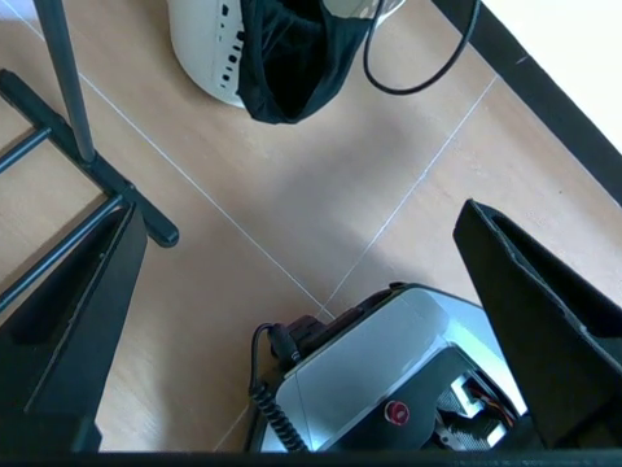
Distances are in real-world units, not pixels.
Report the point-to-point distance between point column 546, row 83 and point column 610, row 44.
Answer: 15.6 centimeters.
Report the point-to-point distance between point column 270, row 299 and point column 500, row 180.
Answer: 65.6 centimeters.
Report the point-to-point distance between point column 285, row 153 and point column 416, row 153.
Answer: 32.1 centimeters.
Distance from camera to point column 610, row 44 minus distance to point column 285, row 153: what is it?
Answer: 13.7 centimeters.
